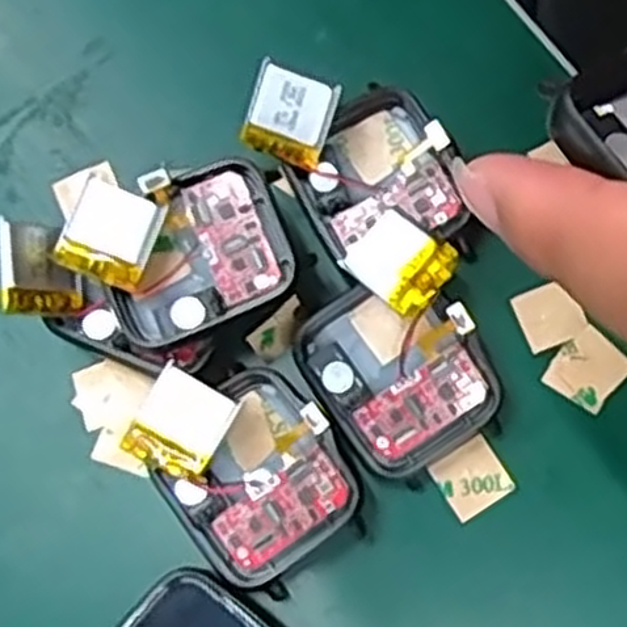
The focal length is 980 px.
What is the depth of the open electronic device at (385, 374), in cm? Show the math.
Edges: (349, 289), (458, 448)
Real span ~ 4.4 cm
Apparent span = sqrt((458 - 349)**2 + (448 - 289)**2) = 193 px
Distance from the camera = focal length * real span / apparent span = 980 * 4.4 / 193 = 22.3 cm
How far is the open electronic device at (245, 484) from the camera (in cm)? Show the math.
Edges: (232, 375), (362, 536)
Real span ~ 4.7 cm
Apparent span = sqrt((362 - 232)**2 + (536 - 375)**2) = 207 px
Distance from the camera = focal length * real span / apparent span = 980 * 4.7 / 207 = 22.3 cm
